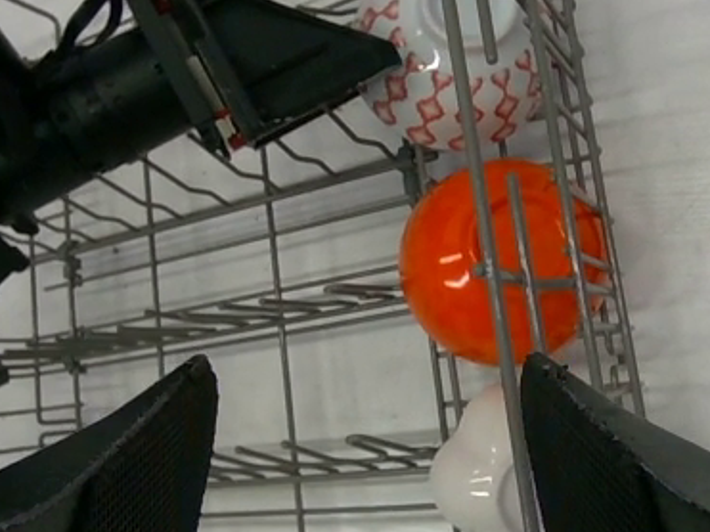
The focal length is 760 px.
Operator: How far left or right should I steer the arm to line up with the plain white bowl at (477, 481)?
A. right: 5.0 centimetres B. left: 5.0 centimetres
Robot: A
Operator: Forward gap along the approach axis between gripper tips and the plain white bowl at (477, 481)?
A. 6.9 centimetres B. 14.7 centimetres C. 65.4 centimetres D. 31.0 centimetres
Robot: A
